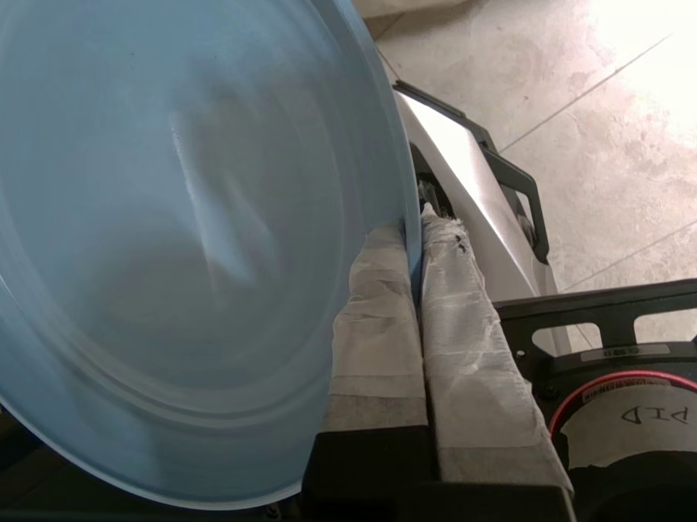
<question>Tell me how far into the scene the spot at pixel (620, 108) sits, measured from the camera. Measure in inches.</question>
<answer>Approximately 35.5 inches.</answer>
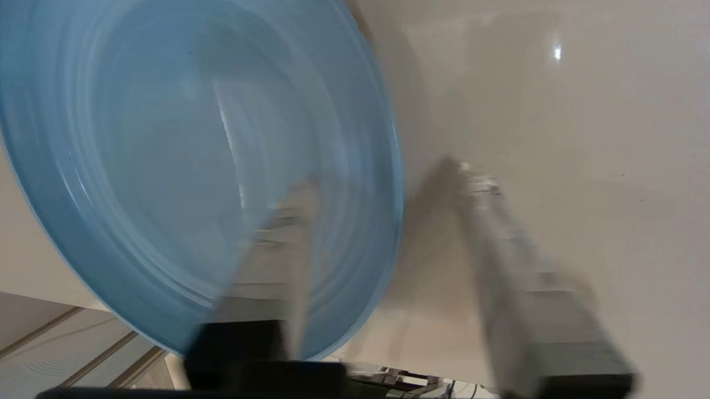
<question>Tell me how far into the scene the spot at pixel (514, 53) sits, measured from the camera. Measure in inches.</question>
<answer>Approximately 4.4 inches.</answer>
